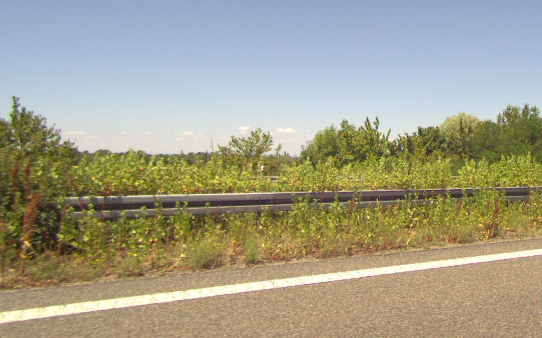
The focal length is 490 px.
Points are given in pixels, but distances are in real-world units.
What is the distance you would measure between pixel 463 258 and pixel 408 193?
272 cm

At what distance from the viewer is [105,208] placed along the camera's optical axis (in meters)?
7.27

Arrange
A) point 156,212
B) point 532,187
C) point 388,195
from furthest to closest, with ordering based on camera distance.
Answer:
1. point 532,187
2. point 388,195
3. point 156,212

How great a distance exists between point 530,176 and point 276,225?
263 inches

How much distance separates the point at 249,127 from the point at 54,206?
30490 mm

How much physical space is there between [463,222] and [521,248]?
121 centimetres

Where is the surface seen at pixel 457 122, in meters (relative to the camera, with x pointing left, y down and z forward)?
(-16.00, -3.84, 40.54)

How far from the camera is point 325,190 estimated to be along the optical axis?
8.55 metres

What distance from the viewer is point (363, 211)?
28.9 feet

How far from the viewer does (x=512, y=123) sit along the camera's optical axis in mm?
43330

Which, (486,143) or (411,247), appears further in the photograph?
(486,143)

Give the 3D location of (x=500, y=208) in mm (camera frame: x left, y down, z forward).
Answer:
(-4603, 784, 9400)

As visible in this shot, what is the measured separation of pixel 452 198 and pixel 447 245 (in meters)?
2.21

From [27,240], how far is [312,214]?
3.98m

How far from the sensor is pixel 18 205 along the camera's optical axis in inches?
270

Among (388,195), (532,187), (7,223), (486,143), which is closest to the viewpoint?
(7,223)

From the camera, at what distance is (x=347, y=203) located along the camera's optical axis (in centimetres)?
822

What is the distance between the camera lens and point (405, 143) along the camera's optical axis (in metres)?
39.2

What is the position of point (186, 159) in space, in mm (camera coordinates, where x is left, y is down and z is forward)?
(1305, -148, 8178)

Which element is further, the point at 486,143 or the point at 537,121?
the point at 537,121

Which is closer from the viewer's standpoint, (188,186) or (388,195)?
(188,186)

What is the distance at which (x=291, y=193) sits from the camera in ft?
27.0

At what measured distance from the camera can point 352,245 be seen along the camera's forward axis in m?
7.42
